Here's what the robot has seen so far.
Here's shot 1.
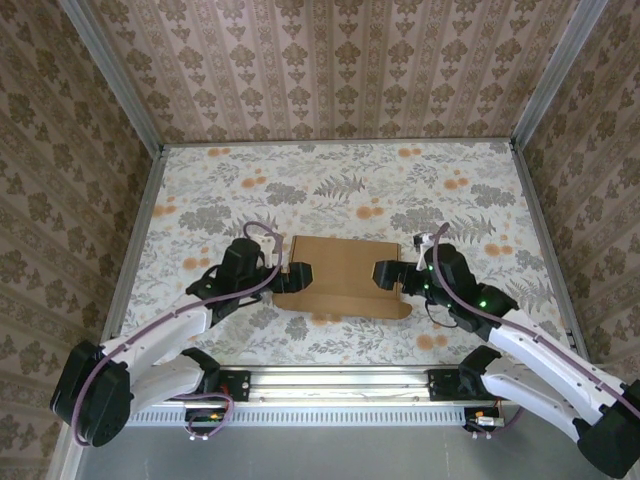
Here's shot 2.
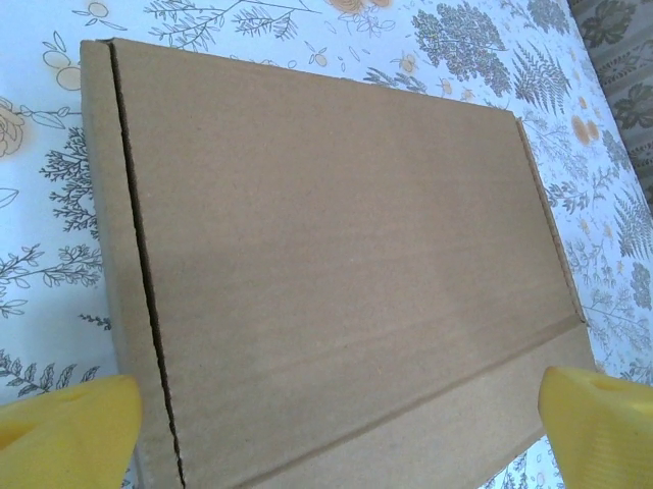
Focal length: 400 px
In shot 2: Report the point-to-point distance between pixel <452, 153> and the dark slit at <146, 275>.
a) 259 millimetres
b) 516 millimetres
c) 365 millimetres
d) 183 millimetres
d

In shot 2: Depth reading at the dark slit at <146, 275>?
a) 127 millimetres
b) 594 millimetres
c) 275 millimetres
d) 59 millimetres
a

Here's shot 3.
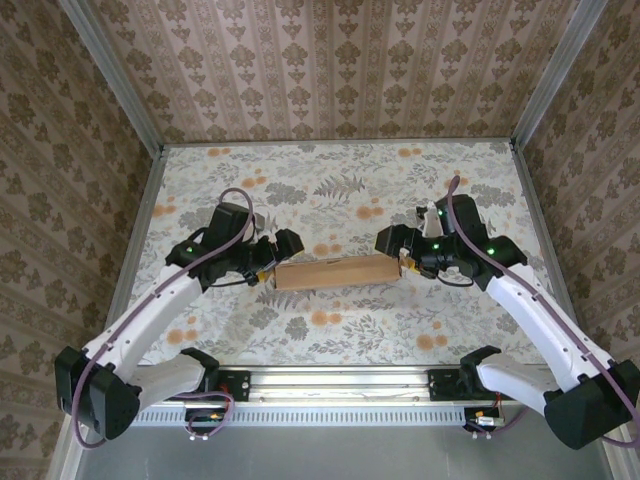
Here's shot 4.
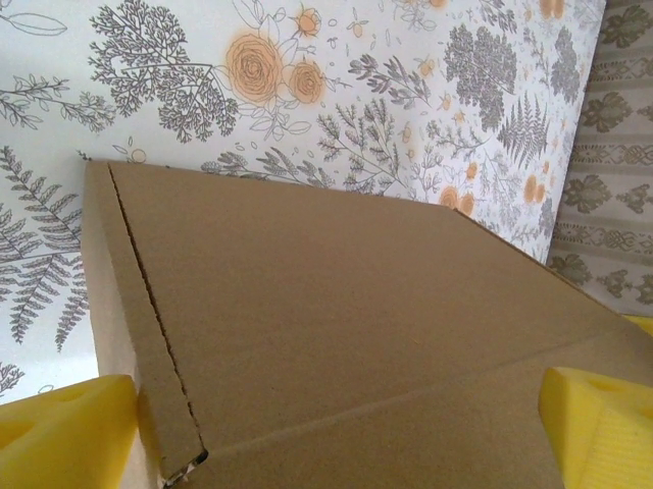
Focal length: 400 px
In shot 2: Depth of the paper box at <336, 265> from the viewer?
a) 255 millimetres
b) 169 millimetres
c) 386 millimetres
b

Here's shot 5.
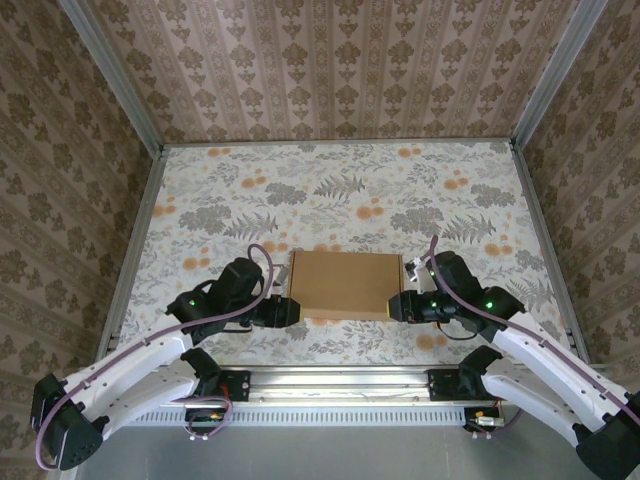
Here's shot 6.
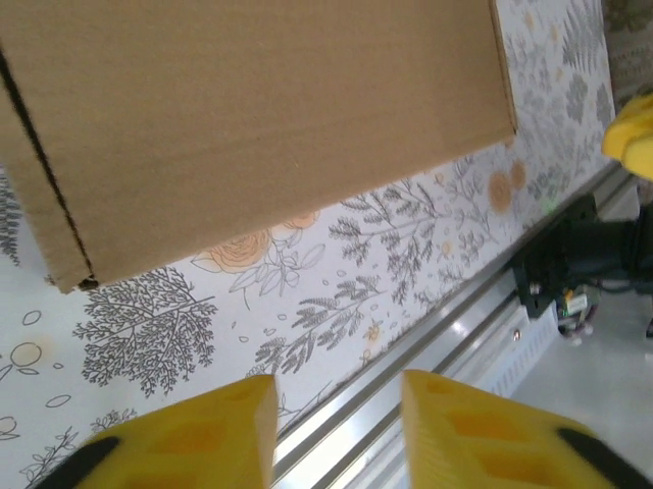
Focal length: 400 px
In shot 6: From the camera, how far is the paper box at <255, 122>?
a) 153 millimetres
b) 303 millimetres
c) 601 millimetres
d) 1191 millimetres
a

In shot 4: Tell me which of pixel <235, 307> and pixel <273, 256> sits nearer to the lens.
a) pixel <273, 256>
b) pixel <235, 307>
b

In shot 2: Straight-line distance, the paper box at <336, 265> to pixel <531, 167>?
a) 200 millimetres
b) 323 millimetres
a

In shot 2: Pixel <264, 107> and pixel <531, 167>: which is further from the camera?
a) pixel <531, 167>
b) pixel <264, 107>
a

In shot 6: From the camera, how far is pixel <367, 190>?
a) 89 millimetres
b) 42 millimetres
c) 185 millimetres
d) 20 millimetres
c

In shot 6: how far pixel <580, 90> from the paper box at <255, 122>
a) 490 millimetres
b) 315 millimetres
a

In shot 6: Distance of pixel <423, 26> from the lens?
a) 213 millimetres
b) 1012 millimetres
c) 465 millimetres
a

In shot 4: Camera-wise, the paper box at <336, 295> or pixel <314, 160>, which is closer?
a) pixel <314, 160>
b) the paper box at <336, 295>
b

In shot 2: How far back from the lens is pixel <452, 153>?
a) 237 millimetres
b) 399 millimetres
a

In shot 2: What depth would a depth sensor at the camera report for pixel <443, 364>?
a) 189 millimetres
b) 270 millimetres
a

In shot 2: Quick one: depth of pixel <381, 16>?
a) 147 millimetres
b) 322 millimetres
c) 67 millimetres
b

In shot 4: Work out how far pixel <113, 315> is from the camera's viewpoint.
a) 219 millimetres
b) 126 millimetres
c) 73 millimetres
b

